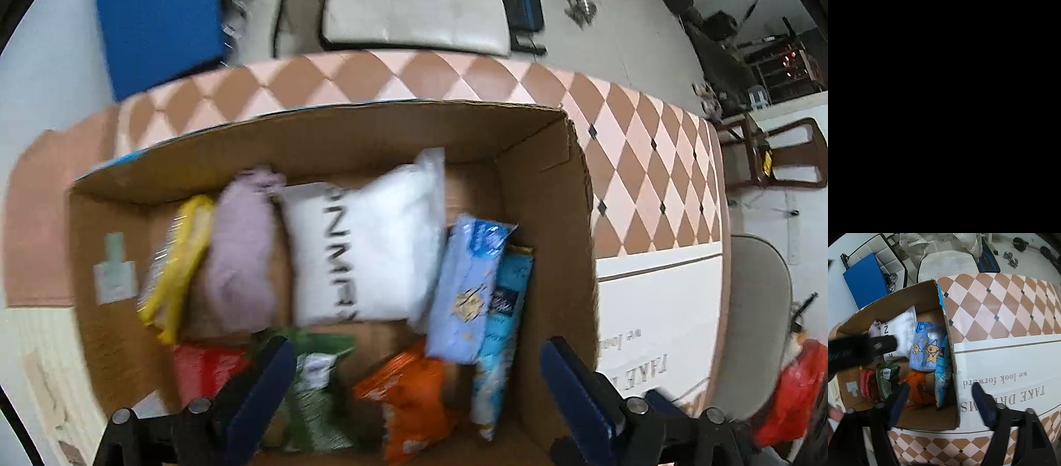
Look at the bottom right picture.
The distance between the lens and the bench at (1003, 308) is 9.9 in.
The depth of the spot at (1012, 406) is 8.9 in.
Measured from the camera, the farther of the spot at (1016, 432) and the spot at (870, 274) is the spot at (870, 274).
